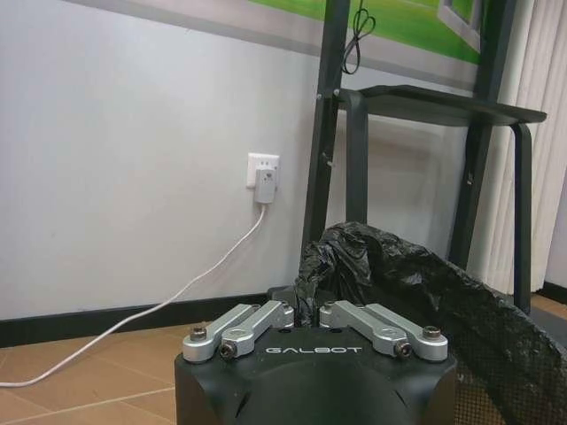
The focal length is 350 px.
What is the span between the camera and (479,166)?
1.006m

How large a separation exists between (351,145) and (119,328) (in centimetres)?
64.9

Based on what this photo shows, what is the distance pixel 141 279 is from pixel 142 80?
0.438m

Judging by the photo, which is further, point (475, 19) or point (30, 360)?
point (475, 19)

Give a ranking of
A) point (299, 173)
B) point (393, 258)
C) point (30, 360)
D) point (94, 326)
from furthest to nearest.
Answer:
point (299, 173), point (94, 326), point (30, 360), point (393, 258)

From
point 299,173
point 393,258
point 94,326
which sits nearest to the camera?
point 393,258

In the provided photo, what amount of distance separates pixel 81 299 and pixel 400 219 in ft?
2.973

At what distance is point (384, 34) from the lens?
3.114 ft

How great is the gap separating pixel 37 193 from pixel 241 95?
473mm

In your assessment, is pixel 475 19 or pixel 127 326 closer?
pixel 127 326

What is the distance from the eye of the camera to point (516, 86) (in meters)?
1.006

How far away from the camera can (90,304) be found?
767mm

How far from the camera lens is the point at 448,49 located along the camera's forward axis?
105.6 centimetres

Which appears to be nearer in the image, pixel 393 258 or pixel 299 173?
pixel 393 258

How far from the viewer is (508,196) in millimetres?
1079

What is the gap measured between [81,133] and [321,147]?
50.1 cm

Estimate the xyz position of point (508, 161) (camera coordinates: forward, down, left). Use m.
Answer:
(1.051, -0.170, -0.679)

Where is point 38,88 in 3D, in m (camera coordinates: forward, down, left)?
(0.652, -0.244, 0.463)

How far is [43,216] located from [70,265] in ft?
0.374

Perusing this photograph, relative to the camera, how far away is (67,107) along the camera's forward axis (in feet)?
2.221

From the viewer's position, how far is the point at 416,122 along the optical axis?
106.0 cm

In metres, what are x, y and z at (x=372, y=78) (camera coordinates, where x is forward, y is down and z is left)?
(0.962, -0.385, -0.242)

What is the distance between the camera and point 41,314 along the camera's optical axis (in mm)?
730
